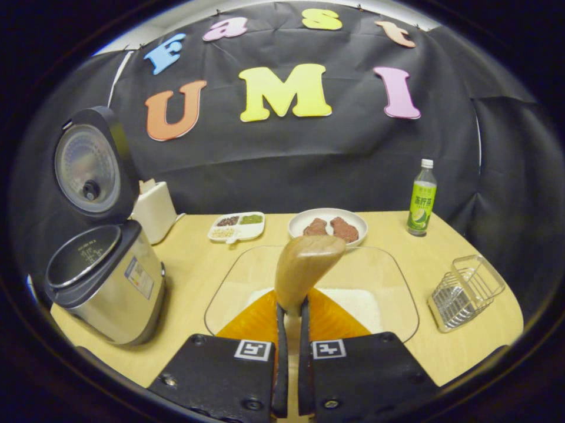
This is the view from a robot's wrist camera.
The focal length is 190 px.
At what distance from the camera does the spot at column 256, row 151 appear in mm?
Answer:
707 millimeters
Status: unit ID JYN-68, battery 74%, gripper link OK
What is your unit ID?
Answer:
My unit ID is JYN-68.
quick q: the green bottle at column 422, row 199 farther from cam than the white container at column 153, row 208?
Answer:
nope
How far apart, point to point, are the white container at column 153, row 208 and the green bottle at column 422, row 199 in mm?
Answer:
742 millimeters
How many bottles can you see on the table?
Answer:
I can see one bottle on the table.
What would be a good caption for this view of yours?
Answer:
A gripper holds a wooden-handled object over a tabletop set with food and a rice cooker, beneath colourful letters.
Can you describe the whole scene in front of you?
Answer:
I'm facing a light wooden table with an open rice cooker on the left, a divided dish and a plate of brown food towards the back, and a bottle and a wire basket on the right. My gripper is holding something with a wooden handle above a clear tray. Behind the table is a black backdrop with large colourful letters on it.
